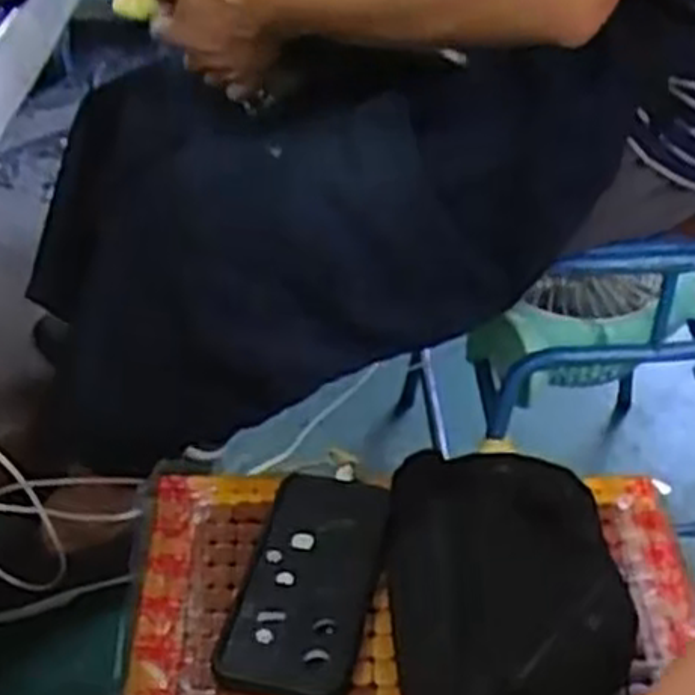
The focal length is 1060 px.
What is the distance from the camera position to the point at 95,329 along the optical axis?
3.356 ft

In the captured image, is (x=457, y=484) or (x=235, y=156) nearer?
(x=457, y=484)

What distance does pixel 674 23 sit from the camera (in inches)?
34.37

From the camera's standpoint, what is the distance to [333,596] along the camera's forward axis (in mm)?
659

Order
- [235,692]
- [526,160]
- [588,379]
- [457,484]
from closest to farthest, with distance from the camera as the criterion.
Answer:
1. [235,692]
2. [457,484]
3. [526,160]
4. [588,379]

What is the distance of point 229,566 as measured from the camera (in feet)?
2.253

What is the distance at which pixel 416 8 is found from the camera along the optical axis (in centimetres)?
75.1

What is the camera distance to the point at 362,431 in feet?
5.463

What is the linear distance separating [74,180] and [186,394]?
23.5cm

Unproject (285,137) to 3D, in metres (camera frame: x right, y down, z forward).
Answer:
(-0.054, -0.183, 0.933)

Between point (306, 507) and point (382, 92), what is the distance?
0.392 metres

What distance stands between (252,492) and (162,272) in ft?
1.036

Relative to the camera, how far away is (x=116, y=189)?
1.027 m

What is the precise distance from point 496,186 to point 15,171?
120.7 cm

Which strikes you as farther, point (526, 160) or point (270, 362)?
point (270, 362)

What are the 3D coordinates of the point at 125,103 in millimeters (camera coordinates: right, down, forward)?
(-218, -240, 1046)

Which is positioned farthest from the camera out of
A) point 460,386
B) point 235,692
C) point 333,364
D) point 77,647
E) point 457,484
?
point 460,386

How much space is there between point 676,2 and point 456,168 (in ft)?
0.721

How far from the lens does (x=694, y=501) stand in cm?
151.5

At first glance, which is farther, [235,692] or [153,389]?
[153,389]

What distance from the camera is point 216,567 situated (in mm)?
686

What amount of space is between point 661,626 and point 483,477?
0.476 ft

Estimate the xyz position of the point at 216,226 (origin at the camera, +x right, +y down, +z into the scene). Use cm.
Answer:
(-11.9, -10.9, 96.5)
